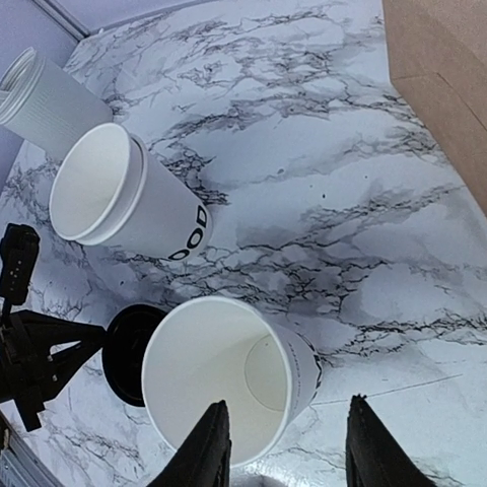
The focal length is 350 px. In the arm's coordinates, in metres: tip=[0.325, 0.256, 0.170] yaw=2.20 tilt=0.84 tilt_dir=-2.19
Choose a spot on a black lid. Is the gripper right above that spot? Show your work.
Black lid: pixel (131, 330)
Going straight down, the gripper lands at: (360, 379)
Error right in the image ≈ -0.197 m
Error up in the image ≈ 0.038 m
Image right, in the arm's axes = (cos(yaw), sin(yaw)) = (cos(2.20), sin(2.20)) = (-0.589, 0.808)
Image up, in the arm's axes = (-sin(yaw), cos(yaw)) = (-0.808, -0.589)
Move = error right × image right + error up × image up = -0.197 × (-0.589, 0.808) + 0.038 × (-0.808, -0.589) = (0.085, -0.182) m
New position = tip + move = (0.325, 0.256) + (0.085, -0.182) = (0.410, 0.074) m
Distance to move = √(0.085² + (-0.182)²) = 0.201 m
Lined up (within 0.02 m)? 0.201 ≥ 0.02, so no
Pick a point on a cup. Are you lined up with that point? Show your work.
Cup: pixel (117, 198)
Going straight down, the gripper lands at: (360, 379)
Error right in the image ≈ -0.120 m
Error up in the image ≈ 0.108 m
Image right, in the arm's axes = (cos(yaw), sin(yaw)) = (cos(2.20), sin(2.20)) = (-0.589, 0.808)
Image up, in the arm's axes = (-sin(yaw), cos(yaw)) = (-0.808, -0.589)
Move = error right × image right + error up × image up = -0.120 × (-0.589, 0.808) + 0.108 × (-0.808, -0.589) = (-0.017, -0.161) m
New position = tip + move = (0.325, 0.256) + (-0.017, -0.161) = (0.308, 0.095) m
Distance to move = √((-0.017)² + (-0.161)²) = 0.162 m
Lined up (within 0.02 m)? 0.162 ≥ 0.02, so no
